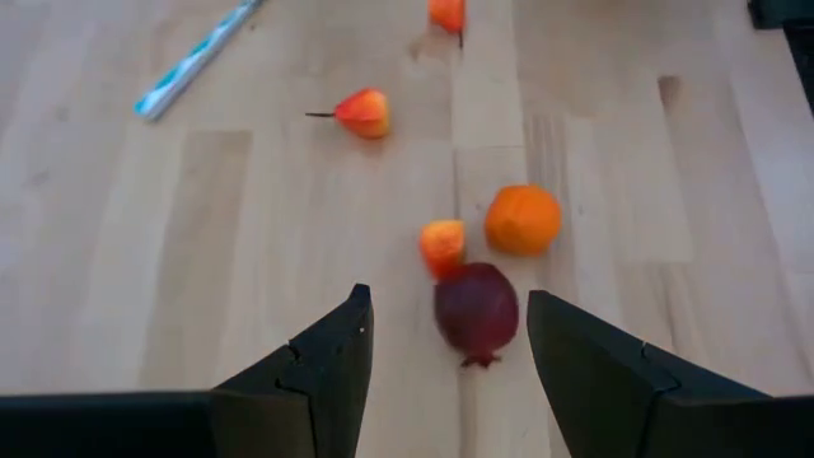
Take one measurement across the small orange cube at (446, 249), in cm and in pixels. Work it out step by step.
Actual size ~ 2.4 cm
Edges: (420, 249), (464, 249)
Size in pixels = 464 - 420 = 44 px
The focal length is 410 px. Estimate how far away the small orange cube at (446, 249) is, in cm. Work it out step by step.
Depth = focal length * actual size / size in pixels = 410 * 2.4 / 44 = 22.4 cm
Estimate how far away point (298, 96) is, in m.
0.294
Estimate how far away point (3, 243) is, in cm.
27.2
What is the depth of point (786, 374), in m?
0.215
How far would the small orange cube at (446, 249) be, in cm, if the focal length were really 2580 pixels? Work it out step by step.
Depth = focal length * actual size / size in pixels = 2580 * 2.4 / 44 = 140.7 cm
